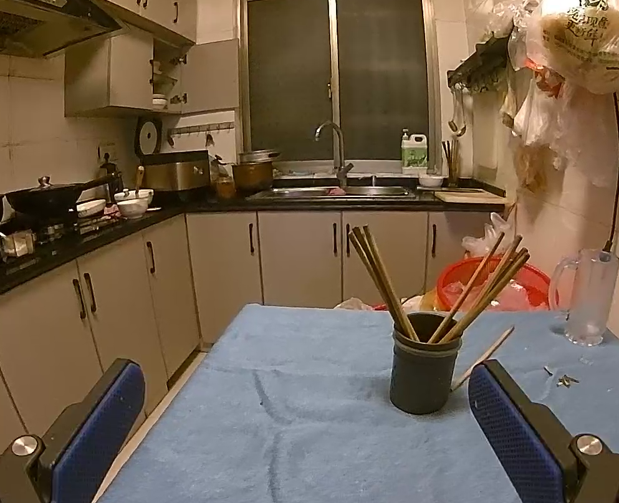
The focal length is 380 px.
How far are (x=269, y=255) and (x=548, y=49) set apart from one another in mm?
1369

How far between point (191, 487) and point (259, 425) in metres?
0.116

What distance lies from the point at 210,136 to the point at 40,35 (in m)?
1.217

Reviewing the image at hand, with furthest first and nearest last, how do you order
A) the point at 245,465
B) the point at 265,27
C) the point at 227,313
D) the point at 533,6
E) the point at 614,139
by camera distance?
the point at 265,27, the point at 227,313, the point at 533,6, the point at 614,139, the point at 245,465

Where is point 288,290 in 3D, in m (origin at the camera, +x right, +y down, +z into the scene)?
(-0.094, 0.179, 1.743)

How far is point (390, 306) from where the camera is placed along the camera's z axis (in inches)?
16.42

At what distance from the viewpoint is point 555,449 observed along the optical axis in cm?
6.5

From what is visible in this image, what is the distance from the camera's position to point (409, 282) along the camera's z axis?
1.636 metres

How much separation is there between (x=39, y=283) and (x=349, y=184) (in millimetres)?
1574

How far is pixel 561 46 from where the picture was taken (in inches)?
21.35

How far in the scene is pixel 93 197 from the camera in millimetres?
1696

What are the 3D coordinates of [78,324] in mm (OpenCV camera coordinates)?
(-701, 222, 1001)

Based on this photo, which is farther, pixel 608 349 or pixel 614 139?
pixel 614 139

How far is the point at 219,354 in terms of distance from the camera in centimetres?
54.9

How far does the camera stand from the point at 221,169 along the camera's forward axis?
2.028 m

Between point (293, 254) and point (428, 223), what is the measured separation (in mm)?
600

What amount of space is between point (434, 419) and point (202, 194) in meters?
1.583

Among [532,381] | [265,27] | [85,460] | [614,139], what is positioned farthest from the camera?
[265,27]

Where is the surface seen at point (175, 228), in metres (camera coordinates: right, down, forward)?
(-0.589, -0.101, 1.616)

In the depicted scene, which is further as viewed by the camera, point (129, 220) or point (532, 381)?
point (129, 220)

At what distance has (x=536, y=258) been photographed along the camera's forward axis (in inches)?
45.15

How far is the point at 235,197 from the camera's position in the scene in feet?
5.885

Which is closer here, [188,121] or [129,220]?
[129,220]
